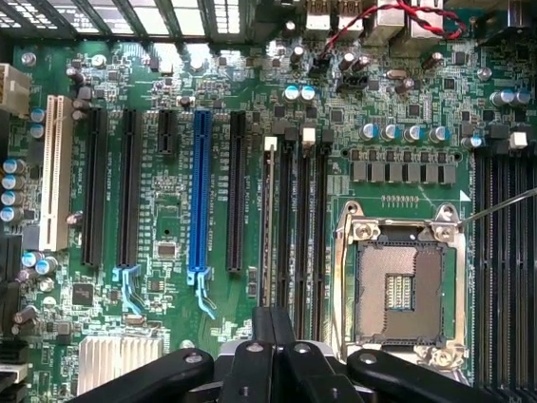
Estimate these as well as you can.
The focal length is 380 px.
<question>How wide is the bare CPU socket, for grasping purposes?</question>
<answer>49 millimeters</answer>
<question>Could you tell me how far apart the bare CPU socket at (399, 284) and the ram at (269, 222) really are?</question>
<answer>84 millimeters</answer>
